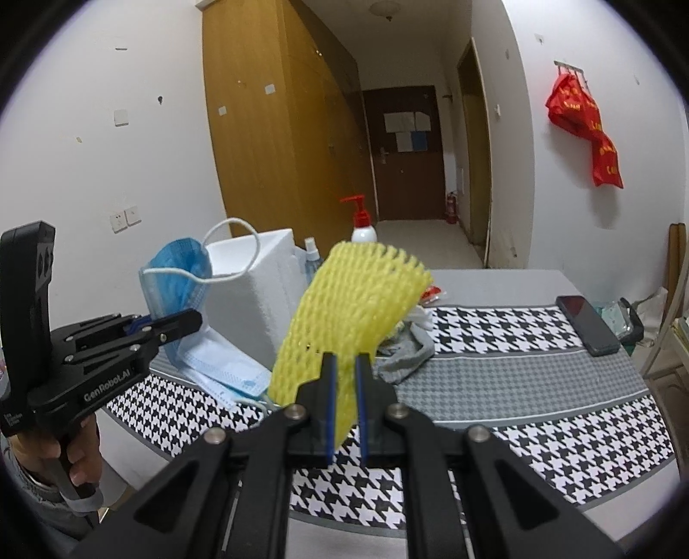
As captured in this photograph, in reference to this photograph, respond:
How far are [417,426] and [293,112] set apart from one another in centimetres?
161.4

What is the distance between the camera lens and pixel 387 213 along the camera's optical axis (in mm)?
3826

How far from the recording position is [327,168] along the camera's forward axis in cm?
180.7

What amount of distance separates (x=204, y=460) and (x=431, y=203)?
13.043 ft

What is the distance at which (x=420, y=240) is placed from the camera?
2955mm

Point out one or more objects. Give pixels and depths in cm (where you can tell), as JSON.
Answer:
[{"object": "grey cloth", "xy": [403, 357]}, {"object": "black phone", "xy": [588, 318]}, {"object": "houndstooth cloth", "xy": [517, 387], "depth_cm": 26.2}, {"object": "yellow foam net sleeve", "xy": [358, 301]}, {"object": "small spray bottle", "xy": [311, 262], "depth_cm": 48.7}, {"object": "pump bottle", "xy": [363, 224], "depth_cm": 41.6}]

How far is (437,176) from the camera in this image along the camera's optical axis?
10.958 ft

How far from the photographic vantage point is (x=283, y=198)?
146.2 cm

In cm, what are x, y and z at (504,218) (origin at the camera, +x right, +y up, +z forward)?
(108.1, 50.7, 151.2)

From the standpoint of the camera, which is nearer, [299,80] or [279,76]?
[279,76]

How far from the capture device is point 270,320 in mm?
323

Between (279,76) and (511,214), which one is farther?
(511,214)

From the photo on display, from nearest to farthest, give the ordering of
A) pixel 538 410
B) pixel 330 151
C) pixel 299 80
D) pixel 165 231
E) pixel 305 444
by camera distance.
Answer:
pixel 305 444
pixel 538 410
pixel 165 231
pixel 299 80
pixel 330 151

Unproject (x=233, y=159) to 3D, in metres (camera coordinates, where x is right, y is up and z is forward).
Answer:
(-0.703, 0.837, 1.396)

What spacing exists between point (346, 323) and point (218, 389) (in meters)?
0.107

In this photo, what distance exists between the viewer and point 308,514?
0.177 meters

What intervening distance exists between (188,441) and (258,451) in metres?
0.300

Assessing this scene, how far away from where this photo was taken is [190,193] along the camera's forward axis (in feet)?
4.154
